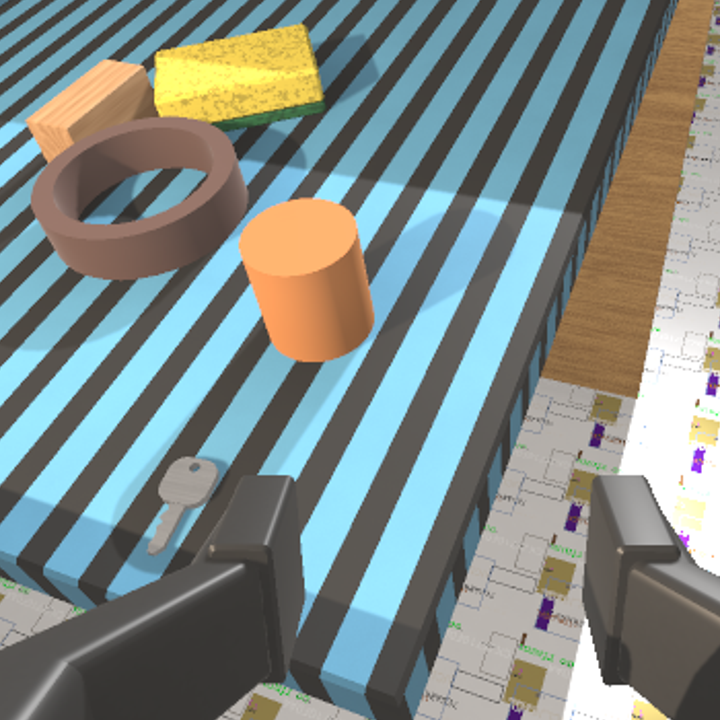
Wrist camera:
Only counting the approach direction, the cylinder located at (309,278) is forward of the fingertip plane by 18.3 centimetres.
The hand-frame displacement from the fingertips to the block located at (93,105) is 17.8 centimetres left, 2.8 centimetres up and 33.1 centimetres forward.
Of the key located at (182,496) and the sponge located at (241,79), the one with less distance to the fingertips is the key.
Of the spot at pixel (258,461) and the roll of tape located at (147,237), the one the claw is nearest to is the spot at pixel (258,461).
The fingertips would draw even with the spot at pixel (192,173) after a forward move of 32.6 centimetres.
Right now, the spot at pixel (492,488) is 18.7 centimetres from the gripper tips.
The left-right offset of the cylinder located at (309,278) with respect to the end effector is 4.7 centimetres left.
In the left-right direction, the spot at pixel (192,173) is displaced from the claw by 13.0 centimetres left.
